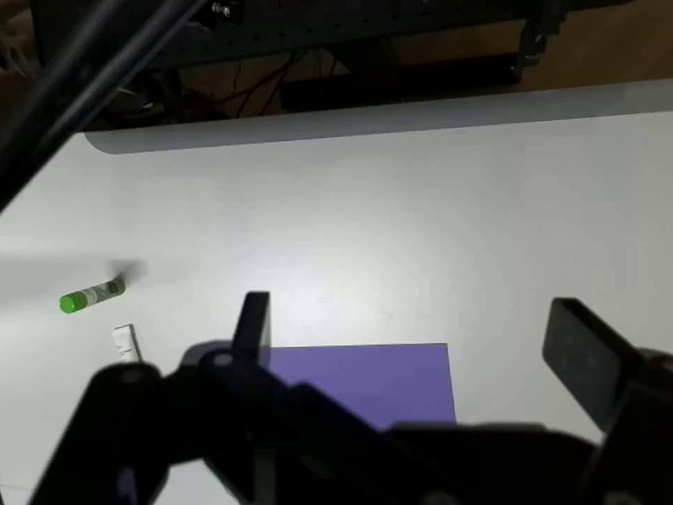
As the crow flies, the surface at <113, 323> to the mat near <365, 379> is three hundred eighty-eight millimetres.
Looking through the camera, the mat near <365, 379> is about six hundred eighty-nine millimetres away.
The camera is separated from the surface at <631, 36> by one thousand three hundred eighty-one millimetres.
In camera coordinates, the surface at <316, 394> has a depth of ninety-six millimetres.
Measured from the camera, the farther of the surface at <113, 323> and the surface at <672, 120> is the surface at <113, 323>.
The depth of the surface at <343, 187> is six hundred fifty-nine millimetres.
